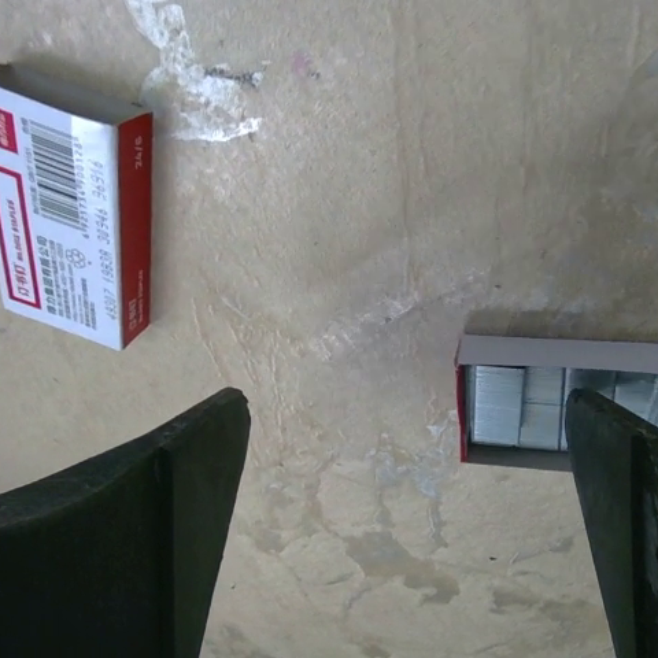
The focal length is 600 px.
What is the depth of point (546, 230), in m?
0.140
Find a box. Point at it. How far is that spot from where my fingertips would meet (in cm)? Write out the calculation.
Where the fingertips would meet: at (406, 399), depth ≈ 15.0 cm
Box: at (61, 137), depth ≈ 13.5 cm
Ahead = object depth - fingertip depth = 13.5 - 15.0 = -1.5 cm
Right of the fingertips ≈ -7.9 cm
Down from the fingertips ≈ -6.1 cm
Total distance = √(ahead² + right² + down²) = √((-1.5)² + (-7.9)² + (-6.1)²) = 10.1 cm
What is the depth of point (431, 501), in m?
0.203
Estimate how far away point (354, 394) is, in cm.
18.2
